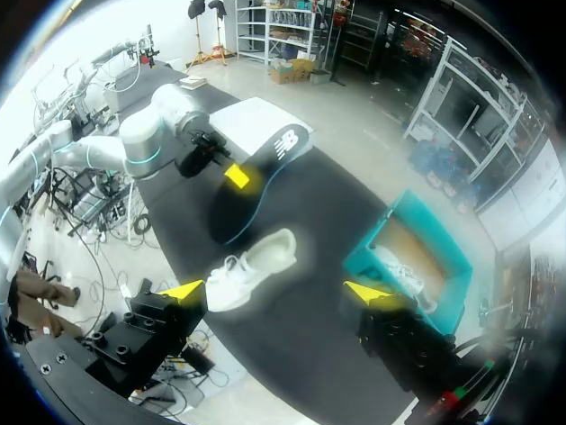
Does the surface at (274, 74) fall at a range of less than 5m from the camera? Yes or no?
Yes
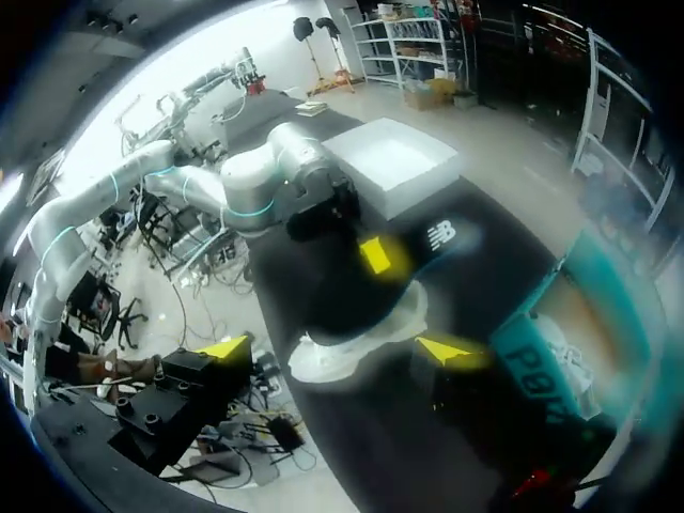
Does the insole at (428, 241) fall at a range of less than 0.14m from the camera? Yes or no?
No
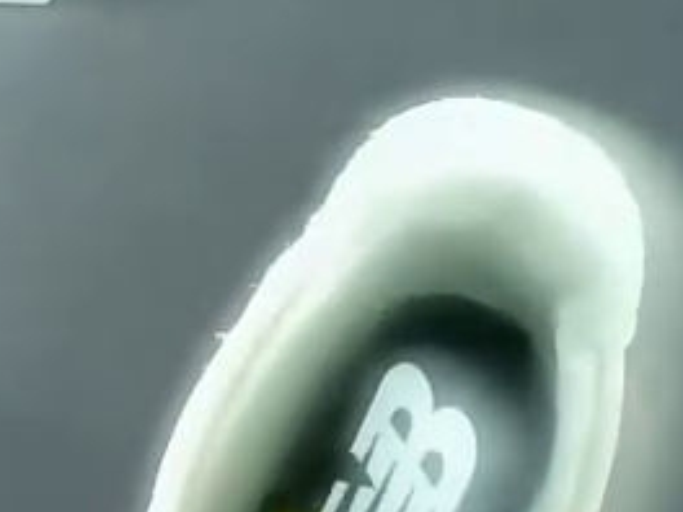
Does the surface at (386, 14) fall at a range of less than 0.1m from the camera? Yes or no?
No
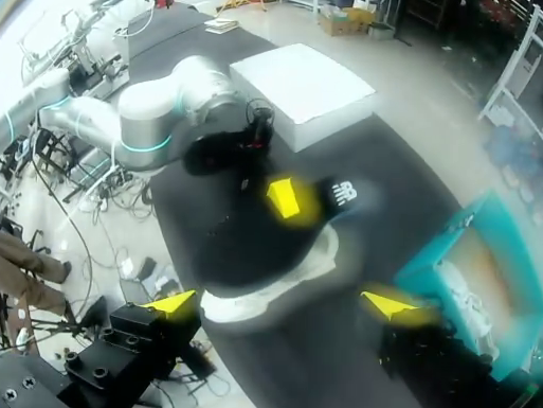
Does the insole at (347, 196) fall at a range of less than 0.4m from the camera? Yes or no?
Yes
